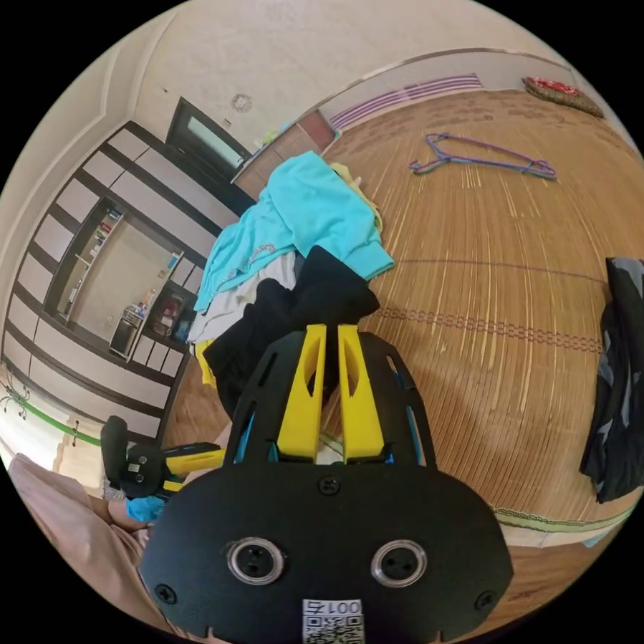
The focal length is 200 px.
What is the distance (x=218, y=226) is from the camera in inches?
109.88

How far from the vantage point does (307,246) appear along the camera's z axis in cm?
44.6

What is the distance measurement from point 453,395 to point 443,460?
2.85 inches

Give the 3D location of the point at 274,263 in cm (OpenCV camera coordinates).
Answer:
(-11.2, -13.7, 45.8)

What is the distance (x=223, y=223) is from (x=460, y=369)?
3589 millimetres

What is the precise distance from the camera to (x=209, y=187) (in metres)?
2.506

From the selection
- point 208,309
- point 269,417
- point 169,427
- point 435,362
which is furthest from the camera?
point 169,427

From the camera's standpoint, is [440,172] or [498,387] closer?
[498,387]

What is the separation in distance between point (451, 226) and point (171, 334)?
11.256 feet

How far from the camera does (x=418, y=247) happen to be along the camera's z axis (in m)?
0.308

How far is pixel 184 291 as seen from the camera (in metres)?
2.632

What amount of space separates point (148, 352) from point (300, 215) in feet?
10.277

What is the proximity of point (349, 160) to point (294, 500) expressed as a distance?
1.150 metres

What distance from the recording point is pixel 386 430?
0.203 feet

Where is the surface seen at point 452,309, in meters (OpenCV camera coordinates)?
(0.170, -0.018, 0.229)

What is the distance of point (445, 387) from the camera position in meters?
0.193

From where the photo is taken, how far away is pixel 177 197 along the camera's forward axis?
2230 millimetres

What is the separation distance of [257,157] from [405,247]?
2.121m

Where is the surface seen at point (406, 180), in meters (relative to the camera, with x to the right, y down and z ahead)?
(0.222, -0.377, 0.430)

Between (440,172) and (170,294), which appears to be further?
(170,294)

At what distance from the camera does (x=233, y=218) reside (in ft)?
9.653

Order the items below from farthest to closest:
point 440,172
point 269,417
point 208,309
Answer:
point 208,309
point 440,172
point 269,417

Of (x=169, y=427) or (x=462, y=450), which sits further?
(x=169, y=427)
